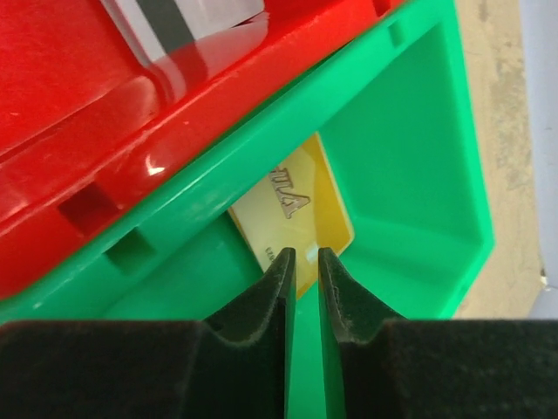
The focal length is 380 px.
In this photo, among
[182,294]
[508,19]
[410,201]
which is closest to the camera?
[182,294]

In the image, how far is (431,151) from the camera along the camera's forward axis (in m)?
0.158

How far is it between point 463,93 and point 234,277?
0.402 feet

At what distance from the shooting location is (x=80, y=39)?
0.413ft

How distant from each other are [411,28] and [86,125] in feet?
0.323

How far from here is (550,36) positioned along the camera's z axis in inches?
13.80

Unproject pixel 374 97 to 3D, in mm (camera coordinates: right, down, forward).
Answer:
(40, -47, 158)

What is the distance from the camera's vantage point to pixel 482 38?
292mm

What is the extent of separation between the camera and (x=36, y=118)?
4.80 inches

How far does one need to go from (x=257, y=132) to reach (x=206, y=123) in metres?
0.012

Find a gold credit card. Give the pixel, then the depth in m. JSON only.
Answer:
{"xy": [296, 209], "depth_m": 0.178}

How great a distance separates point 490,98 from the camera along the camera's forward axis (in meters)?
0.317

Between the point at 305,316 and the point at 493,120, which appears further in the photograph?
the point at 493,120

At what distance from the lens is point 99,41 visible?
12.9 cm

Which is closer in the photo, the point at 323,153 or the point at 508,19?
the point at 323,153

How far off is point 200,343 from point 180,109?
0.174ft

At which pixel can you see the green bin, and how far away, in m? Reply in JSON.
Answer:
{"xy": [422, 131], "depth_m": 0.154}

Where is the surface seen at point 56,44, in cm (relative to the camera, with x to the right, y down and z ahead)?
(-6.8, -5.1, 12.3)

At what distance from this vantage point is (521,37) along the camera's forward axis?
343 millimetres
